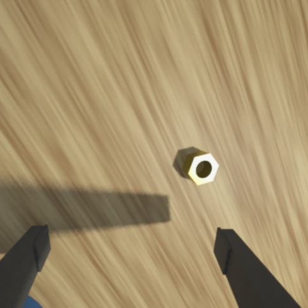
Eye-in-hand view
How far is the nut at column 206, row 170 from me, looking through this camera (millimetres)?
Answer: approx. 142 mm
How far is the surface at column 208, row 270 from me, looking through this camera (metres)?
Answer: approx. 0.164 m
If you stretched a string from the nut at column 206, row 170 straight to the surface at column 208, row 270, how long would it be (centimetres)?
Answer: approx. 7.2 cm
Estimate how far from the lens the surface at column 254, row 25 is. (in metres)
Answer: approx. 0.137 m
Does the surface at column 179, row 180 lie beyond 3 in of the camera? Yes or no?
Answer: yes
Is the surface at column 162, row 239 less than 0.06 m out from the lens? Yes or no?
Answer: no
